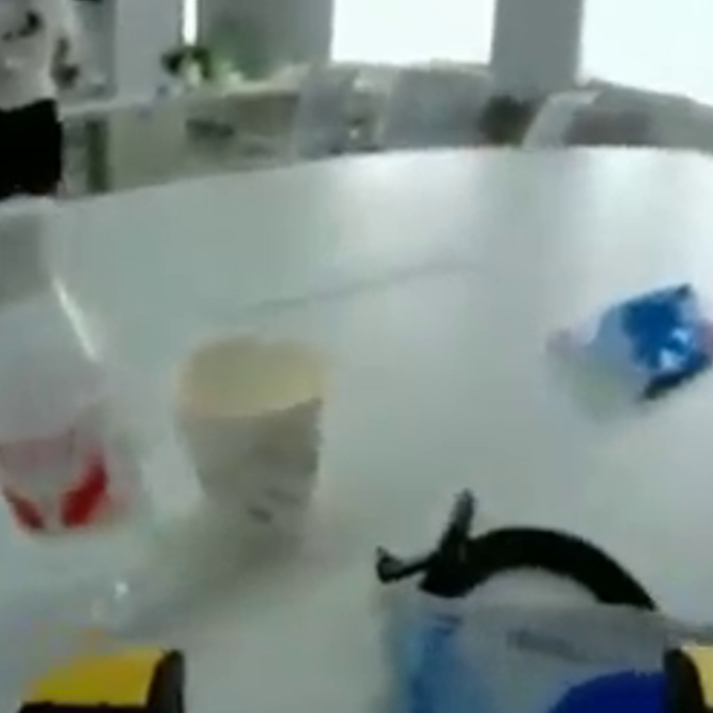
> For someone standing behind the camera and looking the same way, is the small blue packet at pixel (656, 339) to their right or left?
right
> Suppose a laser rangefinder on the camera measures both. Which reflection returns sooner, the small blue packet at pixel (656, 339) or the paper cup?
the paper cup
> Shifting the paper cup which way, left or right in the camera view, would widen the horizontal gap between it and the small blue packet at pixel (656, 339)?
left
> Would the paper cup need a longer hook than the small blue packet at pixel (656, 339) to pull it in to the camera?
no
